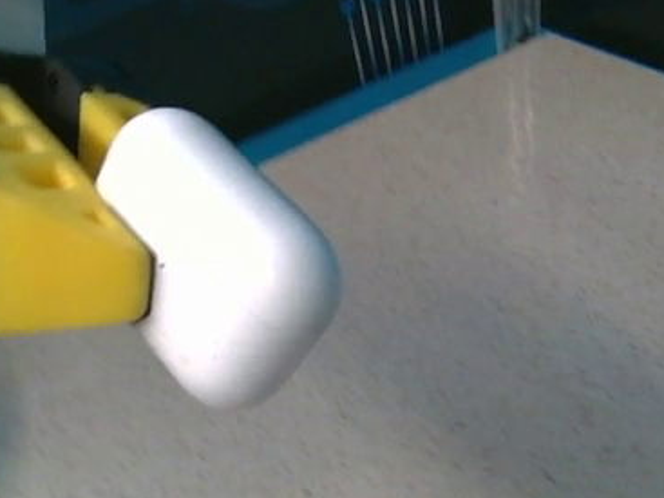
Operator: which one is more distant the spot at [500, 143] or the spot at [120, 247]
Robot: Of the pair the spot at [500, 143] and the spot at [120, 247], the one farther out is the spot at [500, 143].
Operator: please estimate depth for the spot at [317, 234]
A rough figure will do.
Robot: In this image, the depth of the spot at [317, 234] is roughly 132 millimeters.
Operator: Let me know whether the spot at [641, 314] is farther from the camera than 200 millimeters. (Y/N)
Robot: Y
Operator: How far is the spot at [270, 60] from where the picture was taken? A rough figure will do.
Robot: By my estimate, the spot at [270, 60] is 789 millimeters from the camera.
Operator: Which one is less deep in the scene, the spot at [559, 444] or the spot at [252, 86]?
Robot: Of the spot at [559, 444] and the spot at [252, 86], nearest the camera position is the spot at [559, 444].
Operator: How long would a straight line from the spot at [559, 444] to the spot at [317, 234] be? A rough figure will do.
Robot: In the real scene, the spot at [559, 444] and the spot at [317, 234] are separated by 337 millimeters, point to point.
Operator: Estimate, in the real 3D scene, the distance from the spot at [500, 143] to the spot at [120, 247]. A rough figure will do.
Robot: The distance from the spot at [500, 143] to the spot at [120, 247] is 596 millimeters.
